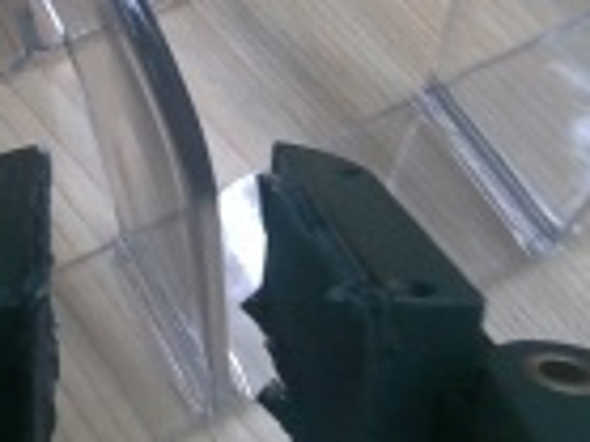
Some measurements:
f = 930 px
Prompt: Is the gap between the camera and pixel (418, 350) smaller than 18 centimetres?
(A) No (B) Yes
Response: B

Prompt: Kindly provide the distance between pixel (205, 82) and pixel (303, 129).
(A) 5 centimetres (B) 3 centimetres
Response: B

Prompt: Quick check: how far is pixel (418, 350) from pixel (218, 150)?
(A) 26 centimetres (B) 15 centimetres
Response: B

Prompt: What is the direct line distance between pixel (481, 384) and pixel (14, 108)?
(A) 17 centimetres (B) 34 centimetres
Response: A

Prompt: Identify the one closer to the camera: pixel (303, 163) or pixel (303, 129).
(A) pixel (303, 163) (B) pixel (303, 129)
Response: A

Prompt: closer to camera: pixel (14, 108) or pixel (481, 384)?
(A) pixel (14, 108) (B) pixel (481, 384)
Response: B

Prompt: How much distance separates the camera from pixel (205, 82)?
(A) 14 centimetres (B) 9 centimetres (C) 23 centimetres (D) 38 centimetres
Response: C

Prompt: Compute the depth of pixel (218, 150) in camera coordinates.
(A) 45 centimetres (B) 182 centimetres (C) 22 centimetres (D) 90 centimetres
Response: C

